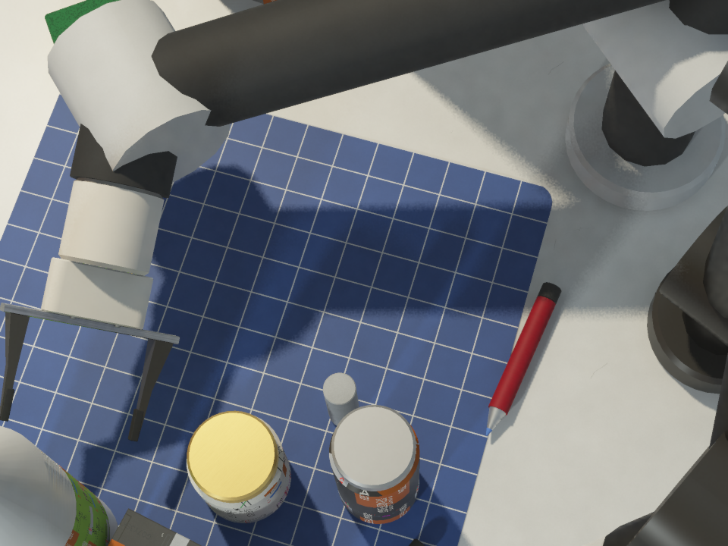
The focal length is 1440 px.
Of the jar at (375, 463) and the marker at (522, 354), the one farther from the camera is the marker.
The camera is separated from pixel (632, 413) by 115 cm.
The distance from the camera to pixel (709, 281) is 101 cm.
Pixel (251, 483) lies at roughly 105 cm from the camera.
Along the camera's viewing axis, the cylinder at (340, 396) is 109 cm out.
